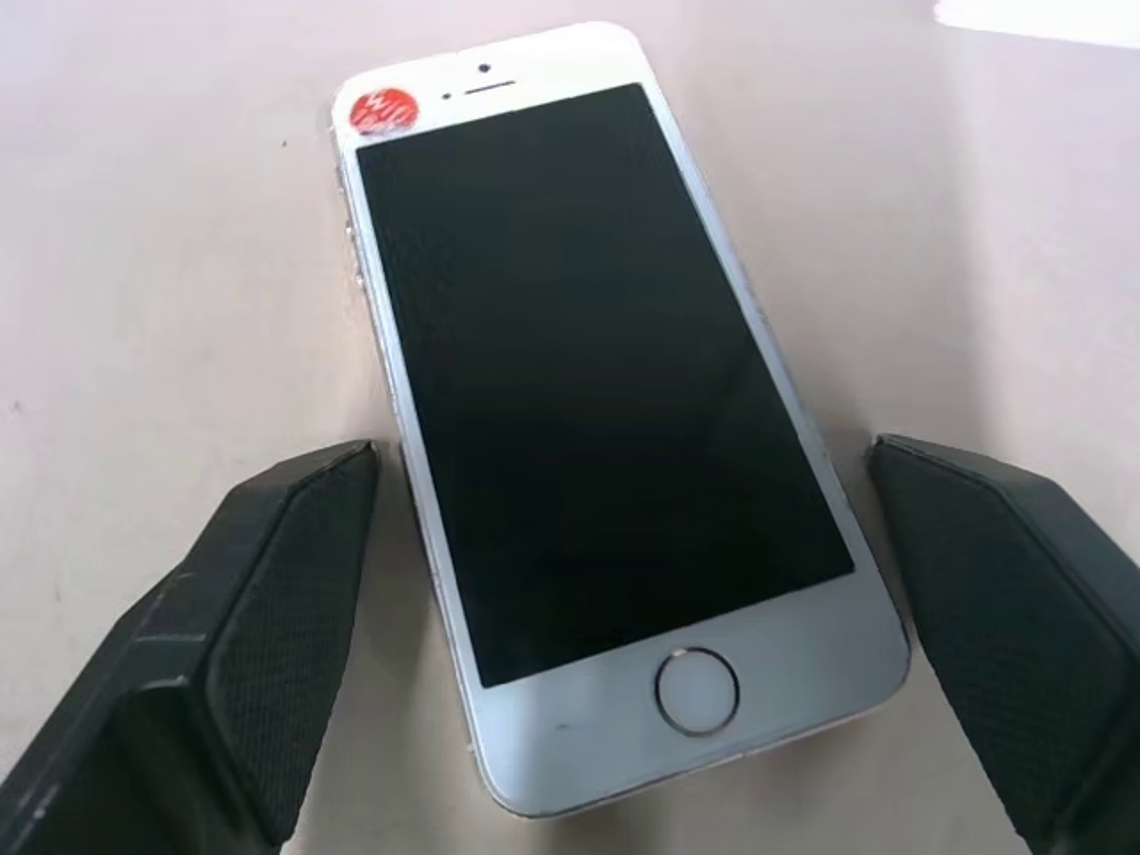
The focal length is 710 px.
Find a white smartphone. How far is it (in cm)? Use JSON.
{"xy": [667, 604], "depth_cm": 8.7}
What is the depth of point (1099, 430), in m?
0.10
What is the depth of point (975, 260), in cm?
11.5
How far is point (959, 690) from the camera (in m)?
0.08
